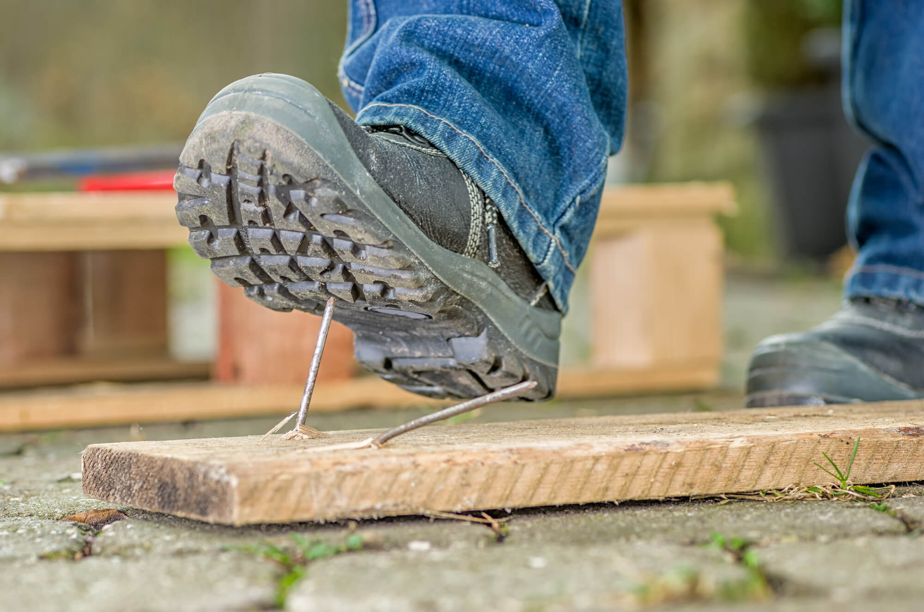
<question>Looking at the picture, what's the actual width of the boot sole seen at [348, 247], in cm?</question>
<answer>10.7 centimetres.</answer>
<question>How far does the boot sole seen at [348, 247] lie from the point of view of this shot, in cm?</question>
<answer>79.0 centimetres.</answer>
